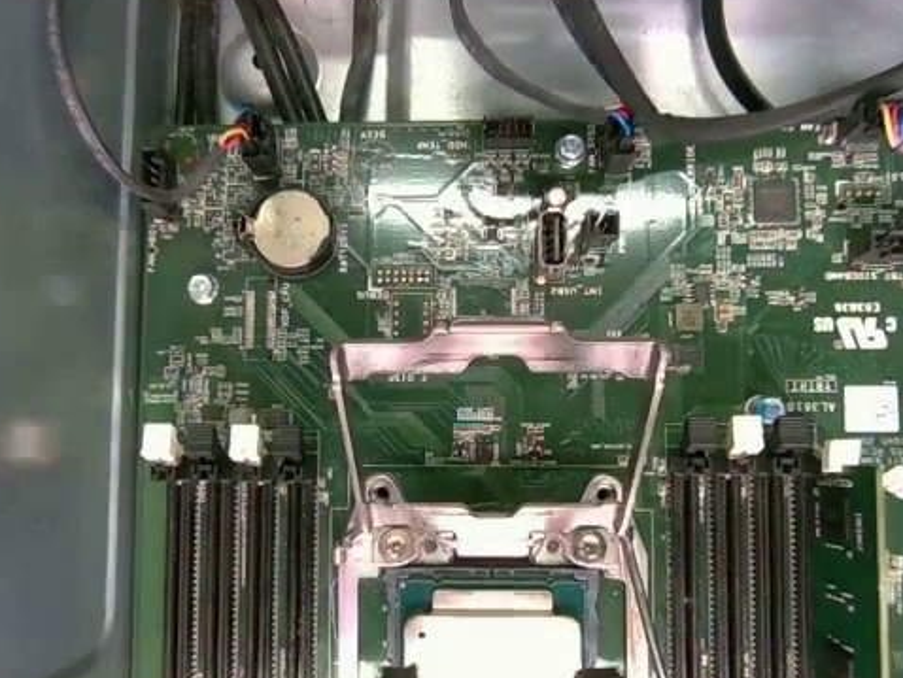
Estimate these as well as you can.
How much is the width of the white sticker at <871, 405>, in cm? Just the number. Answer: 1.4
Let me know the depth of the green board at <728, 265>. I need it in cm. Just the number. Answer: 18.8
